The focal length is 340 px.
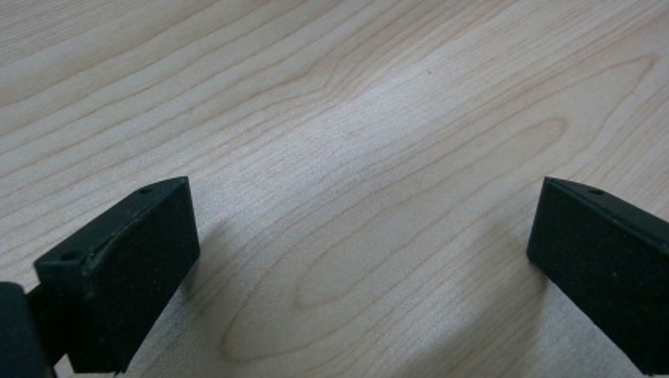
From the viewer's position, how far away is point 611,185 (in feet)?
0.341

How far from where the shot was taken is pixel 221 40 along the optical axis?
0.418ft

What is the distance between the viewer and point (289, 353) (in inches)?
3.36

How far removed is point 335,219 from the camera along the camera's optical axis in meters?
0.099

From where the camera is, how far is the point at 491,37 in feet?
0.422

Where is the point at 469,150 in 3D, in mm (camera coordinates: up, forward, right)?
(12, 109, 43)

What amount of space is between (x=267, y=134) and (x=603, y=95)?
0.381ft

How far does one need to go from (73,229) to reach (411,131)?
0.346 ft

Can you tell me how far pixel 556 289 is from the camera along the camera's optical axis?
9.2cm

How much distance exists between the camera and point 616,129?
112mm

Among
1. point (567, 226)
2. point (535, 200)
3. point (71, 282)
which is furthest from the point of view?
point (535, 200)

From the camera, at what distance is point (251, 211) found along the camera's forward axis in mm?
100

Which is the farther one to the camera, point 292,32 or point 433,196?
point 292,32

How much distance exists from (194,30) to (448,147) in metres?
0.103

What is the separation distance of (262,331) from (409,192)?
5.6 centimetres

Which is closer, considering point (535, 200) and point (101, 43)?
point (535, 200)

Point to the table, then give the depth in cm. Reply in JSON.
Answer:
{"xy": [332, 118], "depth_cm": 11.3}

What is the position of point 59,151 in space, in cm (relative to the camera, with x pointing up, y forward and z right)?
(1.2, 10.8, -8.8)
